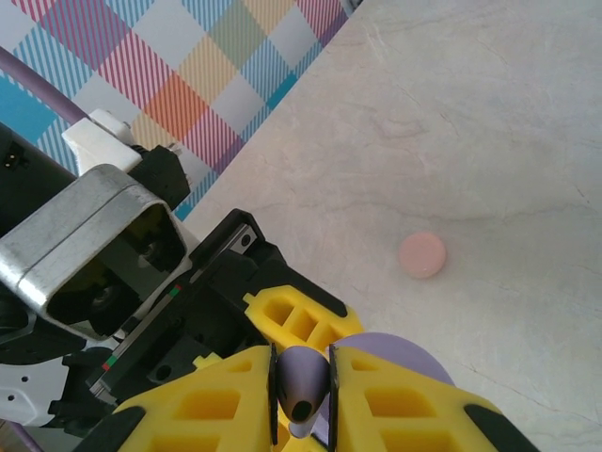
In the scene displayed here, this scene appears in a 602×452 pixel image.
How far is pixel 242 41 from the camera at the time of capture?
0.679 meters

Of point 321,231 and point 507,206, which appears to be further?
point 321,231

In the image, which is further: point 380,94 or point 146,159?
point 380,94

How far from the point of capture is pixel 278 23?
70.6cm

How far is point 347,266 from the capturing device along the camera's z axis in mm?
447

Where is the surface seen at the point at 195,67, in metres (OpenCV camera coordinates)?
(-0.179, -0.282, 0.649)

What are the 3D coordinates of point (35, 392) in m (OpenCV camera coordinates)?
(-0.261, 0.164, 0.365)

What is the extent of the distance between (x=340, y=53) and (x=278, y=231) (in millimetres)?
367

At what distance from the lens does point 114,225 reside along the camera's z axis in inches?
3.80

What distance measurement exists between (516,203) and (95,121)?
38.2cm

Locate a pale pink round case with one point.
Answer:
(420, 254)

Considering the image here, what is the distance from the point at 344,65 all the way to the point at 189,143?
319mm

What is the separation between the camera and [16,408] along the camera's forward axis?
0.353 m

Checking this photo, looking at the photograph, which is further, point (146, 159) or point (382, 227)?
point (382, 227)

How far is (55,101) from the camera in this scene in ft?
0.434

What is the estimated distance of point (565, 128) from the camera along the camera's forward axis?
1.248 feet

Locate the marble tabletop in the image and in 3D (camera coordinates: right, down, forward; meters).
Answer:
(489,122), at (0.228, -0.123, 0.434)

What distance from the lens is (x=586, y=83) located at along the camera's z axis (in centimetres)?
39.2
